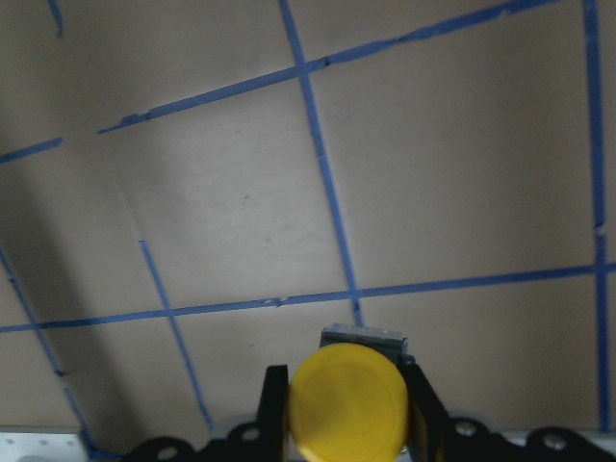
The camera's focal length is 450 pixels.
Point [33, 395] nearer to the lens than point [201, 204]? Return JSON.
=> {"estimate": false}
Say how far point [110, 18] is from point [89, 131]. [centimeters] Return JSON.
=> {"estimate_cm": 12.7}
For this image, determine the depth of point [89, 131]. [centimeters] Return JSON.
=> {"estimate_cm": 51.1}
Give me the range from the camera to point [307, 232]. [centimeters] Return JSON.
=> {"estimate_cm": 48.5}
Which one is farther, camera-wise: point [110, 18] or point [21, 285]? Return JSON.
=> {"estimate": "point [21, 285]"}
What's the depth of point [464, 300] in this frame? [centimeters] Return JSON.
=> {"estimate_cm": 46.7}
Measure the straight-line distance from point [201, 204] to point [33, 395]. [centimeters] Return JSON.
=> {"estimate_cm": 49.6}
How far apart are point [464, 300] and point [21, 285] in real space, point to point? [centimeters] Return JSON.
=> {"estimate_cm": 59.8}
